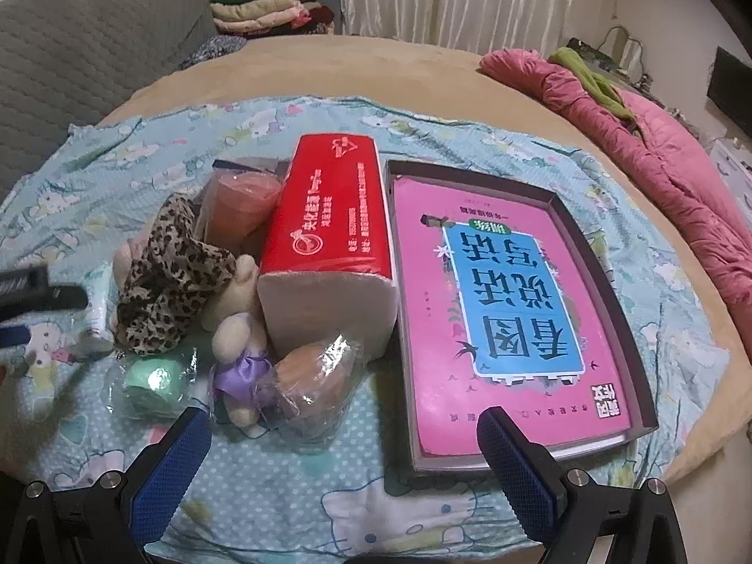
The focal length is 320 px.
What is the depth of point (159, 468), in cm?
7.3
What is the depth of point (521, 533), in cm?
16.0
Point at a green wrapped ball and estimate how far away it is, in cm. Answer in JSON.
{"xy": [153, 383], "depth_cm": 16.5}
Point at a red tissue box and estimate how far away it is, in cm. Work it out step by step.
Position in the image: (330, 217)
Edge pixels: (264, 242), (391, 249)
Apparent size = √((391 - 264)² + (249 - 242)²) = 127 px
Real size ≈ 7.1 cm
Distance from the camera = focal length · real size / apparent size = 320 · 7.1 / 127 = 17.9 cm
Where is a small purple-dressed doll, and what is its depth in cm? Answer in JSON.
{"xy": [241, 362], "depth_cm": 17.0}
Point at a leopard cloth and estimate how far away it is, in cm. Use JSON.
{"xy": [171, 278], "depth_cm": 16.5}
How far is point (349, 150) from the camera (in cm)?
23.6
